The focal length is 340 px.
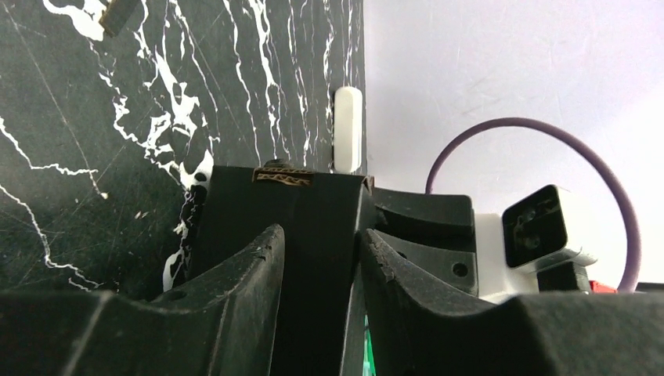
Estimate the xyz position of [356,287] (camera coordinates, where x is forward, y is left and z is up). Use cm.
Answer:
(14.9, -1.4, -4.2)

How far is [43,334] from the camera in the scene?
31 millimetres

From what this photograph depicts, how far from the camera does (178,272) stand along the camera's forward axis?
0.162m

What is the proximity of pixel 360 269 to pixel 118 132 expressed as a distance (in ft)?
0.367

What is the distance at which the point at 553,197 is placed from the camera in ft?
0.607

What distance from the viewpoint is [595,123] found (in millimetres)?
579

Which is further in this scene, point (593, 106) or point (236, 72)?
point (593, 106)

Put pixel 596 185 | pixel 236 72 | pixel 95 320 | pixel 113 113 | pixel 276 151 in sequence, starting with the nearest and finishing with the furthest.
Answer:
pixel 95 320
pixel 113 113
pixel 236 72
pixel 276 151
pixel 596 185

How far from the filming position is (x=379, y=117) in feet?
2.196

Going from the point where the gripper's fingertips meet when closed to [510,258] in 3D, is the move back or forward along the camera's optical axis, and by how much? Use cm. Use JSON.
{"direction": "forward", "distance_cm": 4.9}

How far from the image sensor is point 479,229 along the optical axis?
0.213 m

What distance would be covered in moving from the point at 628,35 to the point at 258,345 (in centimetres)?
70.3

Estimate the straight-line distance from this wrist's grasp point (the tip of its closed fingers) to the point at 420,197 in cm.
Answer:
8.2

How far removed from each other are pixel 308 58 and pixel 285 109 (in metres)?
0.076

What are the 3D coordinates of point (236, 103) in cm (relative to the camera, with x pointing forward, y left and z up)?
(20.5, 5.4, 5.3)

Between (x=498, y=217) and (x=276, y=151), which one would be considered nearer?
(x=498, y=217)

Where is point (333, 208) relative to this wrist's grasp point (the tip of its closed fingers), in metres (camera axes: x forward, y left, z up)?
(0.001, -0.006, 0.010)

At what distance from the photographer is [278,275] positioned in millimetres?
127

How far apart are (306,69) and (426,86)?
37.4 cm

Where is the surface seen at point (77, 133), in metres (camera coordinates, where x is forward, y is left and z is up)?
(0.111, 0.082, 0.019)

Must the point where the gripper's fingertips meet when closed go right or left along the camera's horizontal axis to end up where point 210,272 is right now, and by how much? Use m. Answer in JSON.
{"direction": "left", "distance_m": 0.029}

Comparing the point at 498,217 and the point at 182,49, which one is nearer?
the point at 182,49

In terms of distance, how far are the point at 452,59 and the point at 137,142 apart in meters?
0.584

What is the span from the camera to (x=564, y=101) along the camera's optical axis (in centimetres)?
57.7

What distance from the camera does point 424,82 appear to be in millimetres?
619

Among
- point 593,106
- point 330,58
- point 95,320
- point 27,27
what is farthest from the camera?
point 593,106

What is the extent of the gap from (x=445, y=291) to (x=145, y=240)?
4.79 inches
